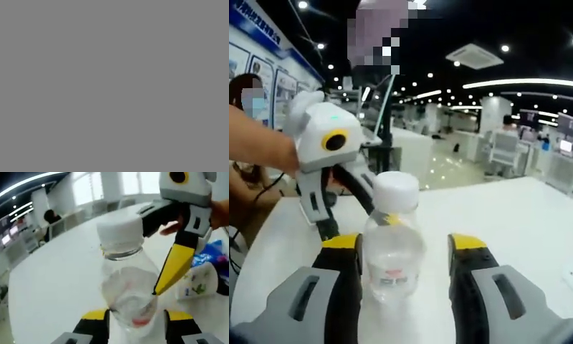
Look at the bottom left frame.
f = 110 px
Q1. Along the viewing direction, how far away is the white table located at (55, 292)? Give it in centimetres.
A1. 27.9 centimeters

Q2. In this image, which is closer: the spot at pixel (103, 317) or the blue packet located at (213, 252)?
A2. the spot at pixel (103, 317)

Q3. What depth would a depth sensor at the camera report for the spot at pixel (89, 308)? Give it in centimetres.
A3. 21.4 centimeters

